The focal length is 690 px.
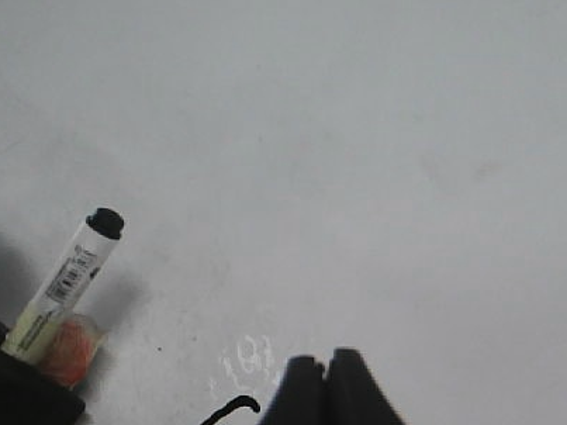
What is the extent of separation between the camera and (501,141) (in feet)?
0.912

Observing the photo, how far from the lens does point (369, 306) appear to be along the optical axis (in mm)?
279

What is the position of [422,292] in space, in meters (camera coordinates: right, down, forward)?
(0.055, 0.032, 0.270)

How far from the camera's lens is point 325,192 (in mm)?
309

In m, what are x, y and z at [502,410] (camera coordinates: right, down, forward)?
(0.078, 0.070, 0.240)

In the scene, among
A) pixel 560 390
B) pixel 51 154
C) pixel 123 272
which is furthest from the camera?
pixel 51 154

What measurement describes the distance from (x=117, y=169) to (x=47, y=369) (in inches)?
4.51

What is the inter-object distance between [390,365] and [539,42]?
14.8 cm

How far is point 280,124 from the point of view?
335 millimetres

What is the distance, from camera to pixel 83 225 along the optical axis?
0.963ft

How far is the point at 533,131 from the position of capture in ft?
0.895

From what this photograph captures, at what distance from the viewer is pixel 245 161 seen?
0.337 metres

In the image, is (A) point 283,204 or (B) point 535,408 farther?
(A) point 283,204

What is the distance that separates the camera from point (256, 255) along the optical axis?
31.4 cm

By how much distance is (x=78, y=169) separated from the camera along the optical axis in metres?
0.390

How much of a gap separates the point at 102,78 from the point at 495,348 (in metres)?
0.274

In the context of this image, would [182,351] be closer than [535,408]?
No

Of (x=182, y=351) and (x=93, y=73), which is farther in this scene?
(x=93, y=73)

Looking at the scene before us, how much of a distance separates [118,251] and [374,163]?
0.456ft

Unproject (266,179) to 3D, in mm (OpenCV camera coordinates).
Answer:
(-8, -16, 327)

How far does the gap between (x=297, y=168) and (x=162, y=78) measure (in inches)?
4.38

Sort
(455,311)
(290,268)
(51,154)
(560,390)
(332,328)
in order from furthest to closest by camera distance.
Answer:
(51,154) > (290,268) > (332,328) > (455,311) > (560,390)

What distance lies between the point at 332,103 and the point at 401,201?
0.065m
